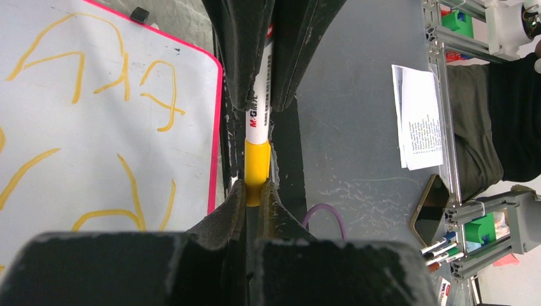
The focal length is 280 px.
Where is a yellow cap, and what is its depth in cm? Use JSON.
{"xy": [256, 151], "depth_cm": 12.7}
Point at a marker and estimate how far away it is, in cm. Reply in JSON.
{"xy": [258, 114], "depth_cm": 11.3}
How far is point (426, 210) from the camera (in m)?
0.57
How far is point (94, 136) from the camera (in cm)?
19.8
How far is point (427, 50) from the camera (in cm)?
62.9
